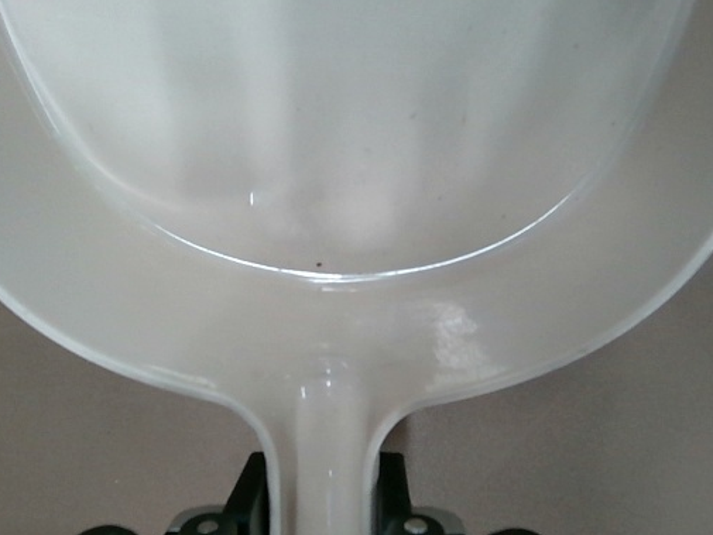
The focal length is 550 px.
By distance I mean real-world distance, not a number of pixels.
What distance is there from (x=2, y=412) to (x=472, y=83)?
219mm

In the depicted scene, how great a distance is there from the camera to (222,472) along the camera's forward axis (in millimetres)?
221

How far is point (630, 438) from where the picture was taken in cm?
20.4

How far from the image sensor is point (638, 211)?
0.15m

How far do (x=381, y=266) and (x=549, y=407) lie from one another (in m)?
0.09

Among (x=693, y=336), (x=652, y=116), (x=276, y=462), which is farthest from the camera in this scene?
(x=693, y=336)

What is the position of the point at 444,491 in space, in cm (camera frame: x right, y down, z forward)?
(3.6, 9.1, 21.7)

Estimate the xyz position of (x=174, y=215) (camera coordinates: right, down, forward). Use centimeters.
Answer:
(-5.8, -1.7, 17.7)

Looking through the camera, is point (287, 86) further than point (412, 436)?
No

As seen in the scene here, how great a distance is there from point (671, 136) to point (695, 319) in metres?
0.07

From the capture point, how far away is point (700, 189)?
0.14 m

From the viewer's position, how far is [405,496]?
13.2 cm

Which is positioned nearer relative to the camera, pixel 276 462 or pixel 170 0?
pixel 276 462

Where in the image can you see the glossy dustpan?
[355,139]

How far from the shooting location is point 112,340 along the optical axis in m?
0.14

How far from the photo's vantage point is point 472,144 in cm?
17.0

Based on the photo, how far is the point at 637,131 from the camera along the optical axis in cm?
15.9

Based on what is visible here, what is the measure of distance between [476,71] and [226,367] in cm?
11.2
